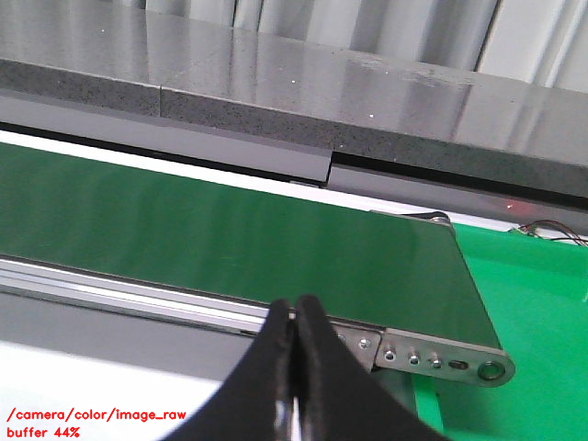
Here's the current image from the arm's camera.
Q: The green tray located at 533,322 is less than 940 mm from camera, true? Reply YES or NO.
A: YES
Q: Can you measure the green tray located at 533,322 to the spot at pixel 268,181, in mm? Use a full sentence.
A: The green tray located at 533,322 and the spot at pixel 268,181 sit about 342 mm from each other.
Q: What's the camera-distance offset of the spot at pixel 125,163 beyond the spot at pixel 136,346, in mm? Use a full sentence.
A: The camera's distance to the spot at pixel 125,163 is greater than its distance to the spot at pixel 136,346 by 259 mm.
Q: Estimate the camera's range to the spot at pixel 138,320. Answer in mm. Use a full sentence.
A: From the lens, the spot at pixel 138,320 is about 313 mm away.
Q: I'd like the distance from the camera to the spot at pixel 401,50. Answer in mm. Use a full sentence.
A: From where the picture was taken, the spot at pixel 401,50 is about 1113 mm away.
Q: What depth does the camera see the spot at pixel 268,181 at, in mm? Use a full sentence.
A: The spot at pixel 268,181 appears at a camera distance of 603 mm.
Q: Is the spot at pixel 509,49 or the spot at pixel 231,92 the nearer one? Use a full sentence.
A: In this photo, of the spot at pixel 509,49 and the spot at pixel 231,92, the one closer to the camera is the spot at pixel 231,92.
